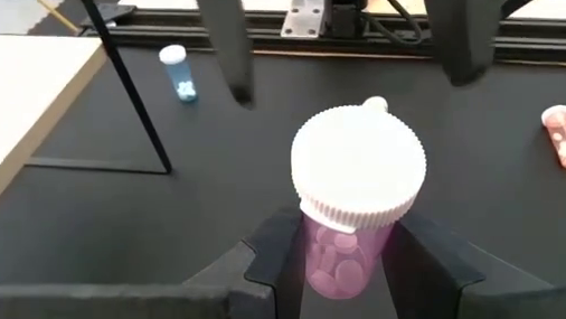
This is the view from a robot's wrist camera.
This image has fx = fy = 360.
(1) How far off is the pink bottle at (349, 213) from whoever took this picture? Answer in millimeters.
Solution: It's 65 millimeters away.
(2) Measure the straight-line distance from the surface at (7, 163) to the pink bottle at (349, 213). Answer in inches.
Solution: Roughly 8.3 inches.
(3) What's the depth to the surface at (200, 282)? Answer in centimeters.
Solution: Roughly 6.3 centimeters from the viewpoint.
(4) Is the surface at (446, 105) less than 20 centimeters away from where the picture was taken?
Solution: No.
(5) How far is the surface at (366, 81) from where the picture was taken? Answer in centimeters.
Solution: Looks like 43.4 centimeters.
